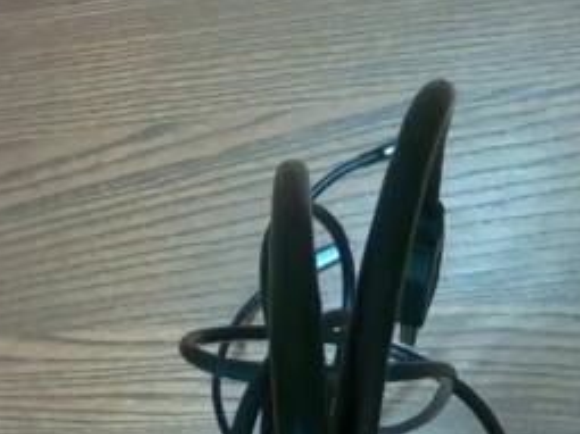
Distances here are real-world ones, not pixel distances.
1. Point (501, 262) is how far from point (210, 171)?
approximately 17.6 centimeters
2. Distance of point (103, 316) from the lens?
approximately 44.6 centimeters
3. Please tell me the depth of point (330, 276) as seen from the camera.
approximately 41.7 centimeters
